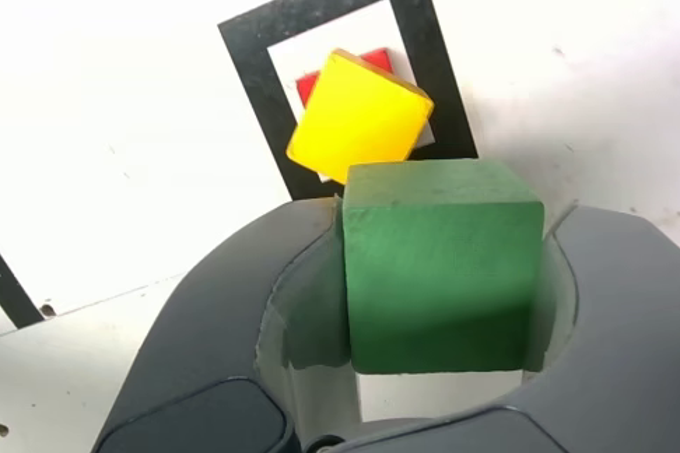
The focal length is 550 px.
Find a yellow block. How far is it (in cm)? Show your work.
Pixel: (367, 115)
Edges: (335, 179), (385, 71)
Size in the image = √((385 − 335)² + (179 − 71)²) = 119 px
Real size ≈ 4.3 cm
Depth = focal length × real size / size in the image = 550 × 4.3 / 119 = 19.9 cm
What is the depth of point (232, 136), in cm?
27.8
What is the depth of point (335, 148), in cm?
20.3
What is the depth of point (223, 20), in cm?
25.7
